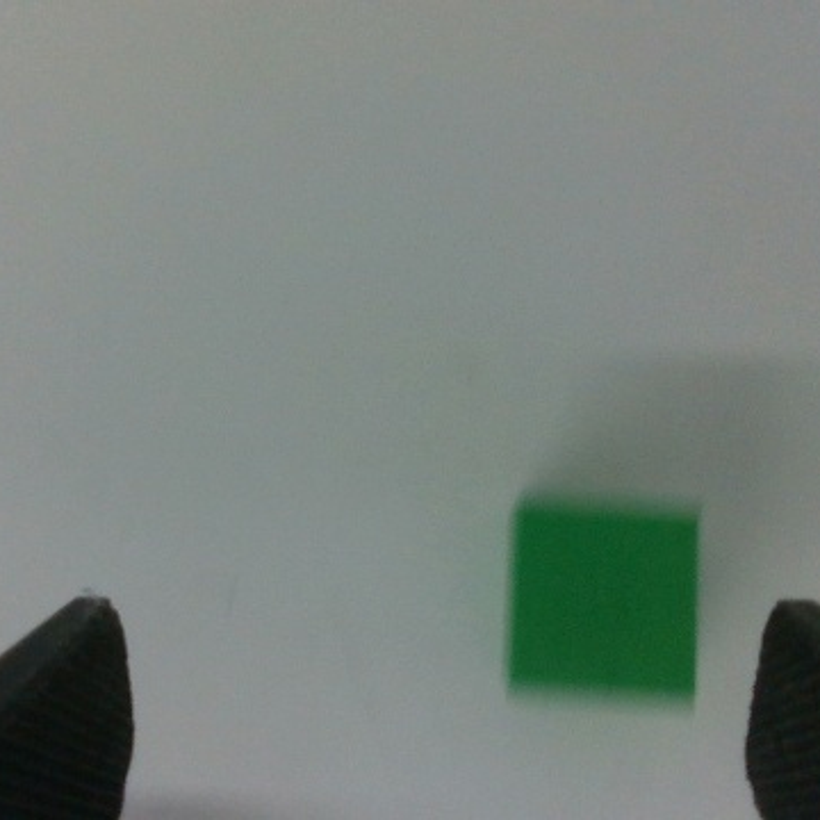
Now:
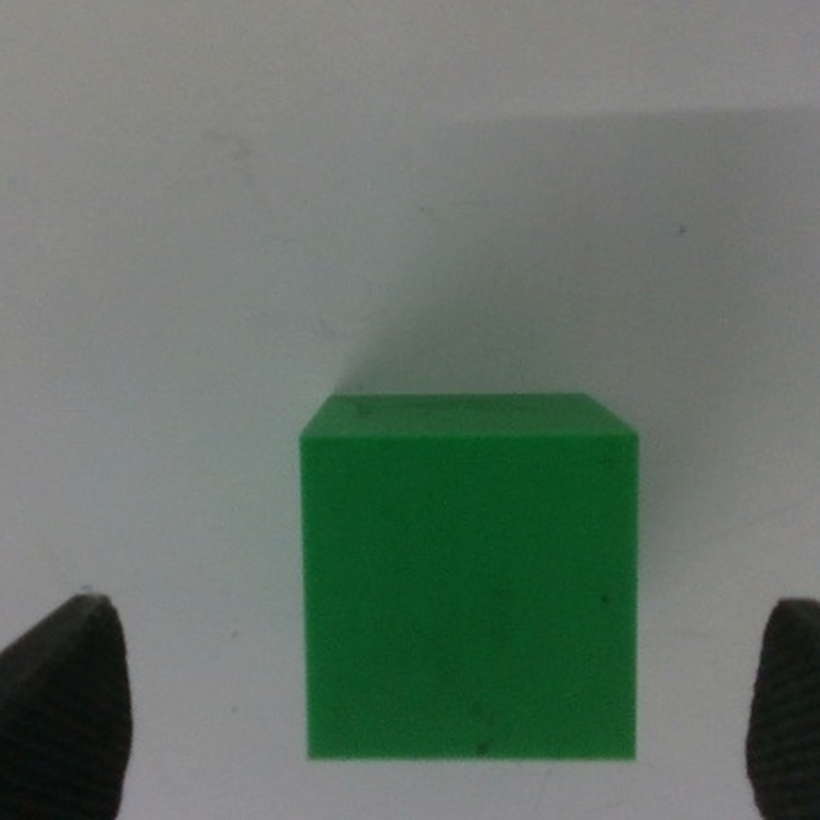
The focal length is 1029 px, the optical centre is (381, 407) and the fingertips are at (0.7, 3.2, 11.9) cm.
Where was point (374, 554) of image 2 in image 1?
[551, 579]
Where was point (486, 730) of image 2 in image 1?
[610, 681]
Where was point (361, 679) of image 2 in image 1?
[541, 647]
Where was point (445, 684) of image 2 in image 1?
[588, 653]
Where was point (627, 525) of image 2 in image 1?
[689, 570]
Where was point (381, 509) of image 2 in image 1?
[556, 555]
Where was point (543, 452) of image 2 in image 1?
[645, 526]
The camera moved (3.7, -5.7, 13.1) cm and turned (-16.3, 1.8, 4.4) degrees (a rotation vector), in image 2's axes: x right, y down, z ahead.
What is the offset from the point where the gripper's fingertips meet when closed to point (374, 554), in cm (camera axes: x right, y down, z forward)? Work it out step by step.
Same point in image 1: (551, 579)
Lens distortion: small
Without the rotation = (551, 579) rotated by (16.3, -1.8, -4.4) degrees = (518, 272)
Parallax in y = 272 - 554 = -282 px
Pixels from centre = 272 - 407 = -135 px
Depth = (focal length * move down - pixels from centre * move ahead) / parallax = (1029 * (-5.7) - (-135) * 13.1) / (-282) = (-5865.3 - (-1768.5)) / (-282) = -4096.8 / (-282) = 14.5 cm
Right of the camera = (x - centre x) * depth / focal length = (374 - 381) * 14.5 / 1029 = -0.1 cm
Down from the camera = (y - centre y) * depth / focal length = (554 - 407) * 14.5 / 1029 = 2.1 cm
Offset = (right, down, depth) - fingertips = (-0.1, 2.1, 14.5) - (0.7, 3.2, 11.9) = (-0.8, -1.1, 2.6) cm
Would closing now pinch that exact spot? no
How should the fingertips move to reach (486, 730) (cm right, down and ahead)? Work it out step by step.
Same point in image 1: (610, 681)
Lens distortion: small
Without the rotation = (610, 681) rotated by (16.3, -1.8, -4.4) degrees = (578, 365)
Parallax in y = 365 - 730 = -365 px
Pixels from centre = 365 - 407 = -42 px
Depth = (focal length * move down - pixels from centre * move ahead) / parallax = (1029 * (-5.7) - (-42) * 13.1) / (-365) = (-5865.3 - (-550.2)) / (-365) = -5315.1 / (-365) = 14.6 cm
Right of the camera = (x - centre x) * depth / focal length = (486 - 381) * 14.6 / 1029 = 1.5 cm
Down from the camera = (y - centre y) * depth / focal length = (730 - 407) * 14.6 / 1029 = 4.6 cm
Offset = (right, down, depth) - fingertips = (1.5, 4.6, 14.6) - (0.7, 3.2, 11.9) = (0.8, 1.4, 2.7) cm
Would closing now pinch that exact spot? no
